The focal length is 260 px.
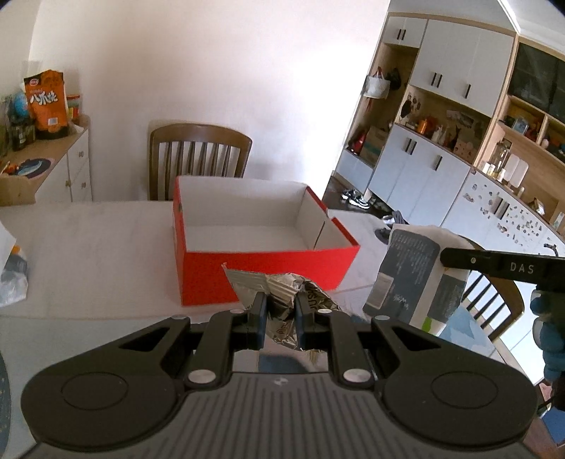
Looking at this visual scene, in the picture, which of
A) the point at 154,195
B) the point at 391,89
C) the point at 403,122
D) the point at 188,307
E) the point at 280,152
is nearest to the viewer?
the point at 188,307

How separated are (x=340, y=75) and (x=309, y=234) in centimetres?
102.0

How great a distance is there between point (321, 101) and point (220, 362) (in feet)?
4.471

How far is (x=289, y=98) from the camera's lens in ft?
3.741

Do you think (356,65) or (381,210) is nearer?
(356,65)

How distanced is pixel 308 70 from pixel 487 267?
121.4 cm

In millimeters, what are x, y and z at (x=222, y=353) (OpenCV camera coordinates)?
(-16, 34, 69)

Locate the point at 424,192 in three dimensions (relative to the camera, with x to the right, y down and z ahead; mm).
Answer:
(1348, -390, 2169)

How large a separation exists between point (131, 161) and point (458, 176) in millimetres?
2329

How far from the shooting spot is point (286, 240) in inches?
22.37

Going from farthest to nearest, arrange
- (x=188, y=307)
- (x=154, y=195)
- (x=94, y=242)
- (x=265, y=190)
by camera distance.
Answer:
(x=154, y=195) > (x=265, y=190) > (x=94, y=242) > (x=188, y=307)

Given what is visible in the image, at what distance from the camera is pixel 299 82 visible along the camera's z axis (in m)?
1.100

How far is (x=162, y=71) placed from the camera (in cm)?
84.7

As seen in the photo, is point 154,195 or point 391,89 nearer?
point 154,195

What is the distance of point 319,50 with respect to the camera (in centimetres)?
101.7

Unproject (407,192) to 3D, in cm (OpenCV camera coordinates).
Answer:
(125.0, -41.1, 234.9)

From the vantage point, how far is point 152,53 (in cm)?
77.6

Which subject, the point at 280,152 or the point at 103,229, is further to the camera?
the point at 280,152

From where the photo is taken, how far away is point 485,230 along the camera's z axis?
163.2 centimetres

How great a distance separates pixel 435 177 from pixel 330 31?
164.5cm

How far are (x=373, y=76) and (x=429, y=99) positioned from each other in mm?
747

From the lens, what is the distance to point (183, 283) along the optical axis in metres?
0.331

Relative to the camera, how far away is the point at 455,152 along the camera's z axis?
1974 millimetres
